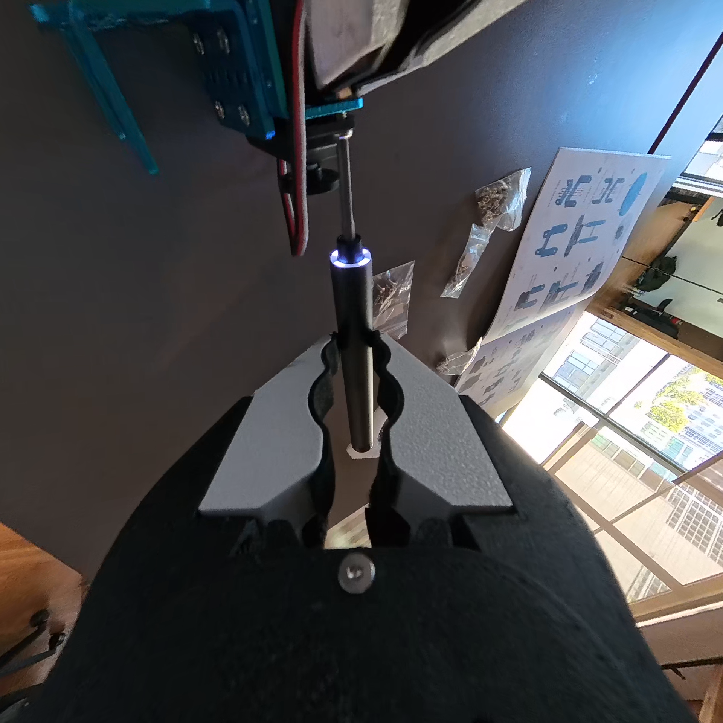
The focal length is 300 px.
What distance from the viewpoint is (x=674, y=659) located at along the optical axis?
2996 millimetres

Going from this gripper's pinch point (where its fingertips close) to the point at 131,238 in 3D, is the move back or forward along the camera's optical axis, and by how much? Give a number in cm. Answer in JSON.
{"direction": "back", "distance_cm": 3.6}

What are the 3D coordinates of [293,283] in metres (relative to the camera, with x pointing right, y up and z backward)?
(-0.038, 0.044, -0.170)

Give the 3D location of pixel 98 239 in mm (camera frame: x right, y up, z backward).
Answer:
(-97, 45, -111)

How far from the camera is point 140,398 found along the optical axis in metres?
0.158

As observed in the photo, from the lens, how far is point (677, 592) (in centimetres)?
317.5

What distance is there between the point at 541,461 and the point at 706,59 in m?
4.657

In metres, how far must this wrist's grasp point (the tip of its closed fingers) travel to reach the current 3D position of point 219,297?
0.071

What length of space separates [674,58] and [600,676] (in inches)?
16.98

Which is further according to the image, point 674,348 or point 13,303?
point 674,348

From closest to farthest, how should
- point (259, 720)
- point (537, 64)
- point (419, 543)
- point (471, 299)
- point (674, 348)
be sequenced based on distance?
point (259, 720), point (419, 543), point (537, 64), point (471, 299), point (674, 348)

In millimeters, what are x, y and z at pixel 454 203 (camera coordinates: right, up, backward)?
(64, 107, -207)

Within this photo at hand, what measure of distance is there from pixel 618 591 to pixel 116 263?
6.81 inches

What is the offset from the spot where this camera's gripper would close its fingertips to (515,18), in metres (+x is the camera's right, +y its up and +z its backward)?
(0.079, 0.160, 0.000)

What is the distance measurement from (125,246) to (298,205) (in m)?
0.078

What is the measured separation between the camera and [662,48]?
0.237m

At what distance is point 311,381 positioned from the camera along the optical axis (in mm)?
100

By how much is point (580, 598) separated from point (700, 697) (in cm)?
559.4

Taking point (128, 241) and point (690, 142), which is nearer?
point (128, 241)

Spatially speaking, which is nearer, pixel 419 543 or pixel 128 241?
pixel 419 543

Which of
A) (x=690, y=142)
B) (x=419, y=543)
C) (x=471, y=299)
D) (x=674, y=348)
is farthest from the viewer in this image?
(x=674, y=348)

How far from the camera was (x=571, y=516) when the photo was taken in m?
0.062

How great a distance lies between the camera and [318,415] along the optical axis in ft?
0.341

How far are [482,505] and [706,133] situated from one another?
24.97 inches

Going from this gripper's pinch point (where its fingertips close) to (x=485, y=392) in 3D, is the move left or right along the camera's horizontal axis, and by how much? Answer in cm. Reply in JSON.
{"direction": "right", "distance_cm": 21.3}

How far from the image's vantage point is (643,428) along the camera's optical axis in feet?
10.136

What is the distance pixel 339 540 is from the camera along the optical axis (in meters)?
2.241
